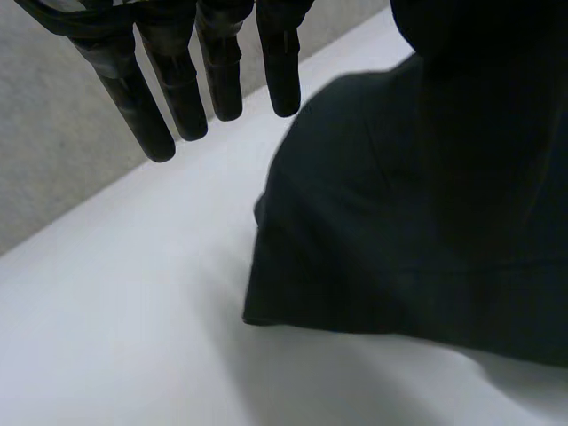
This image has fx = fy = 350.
Give the depth of the spot at pixel (x=87, y=87) relative to the camera.
Answer: 23.4 inches.
Determine whether the spot at pixel (x=75, y=135) is positioned at a distance of less than 10 inches from the camera. (yes/no)
Answer: No.
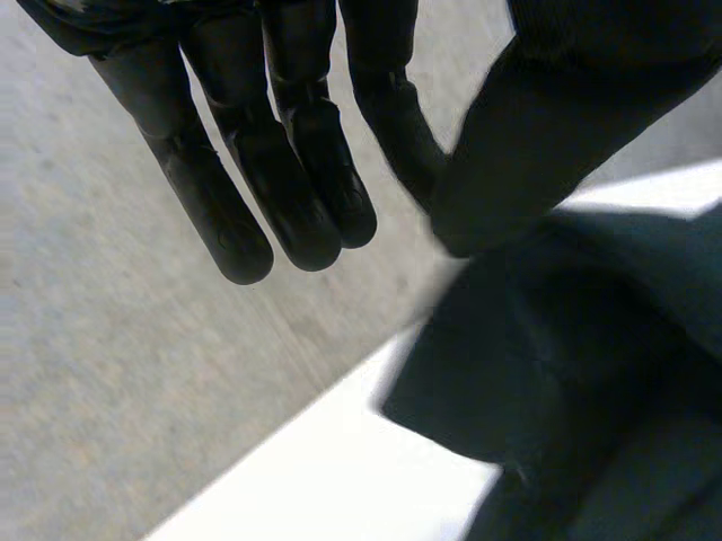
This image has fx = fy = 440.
Give the depth of the spot at pixel (x=165, y=463) relative to the camera.
Answer: 24.4 inches.
Determine whether the spot at pixel (x=142, y=415) is positioned at a distance of less than 35 inches from the camera. (yes/no)
Answer: Yes.
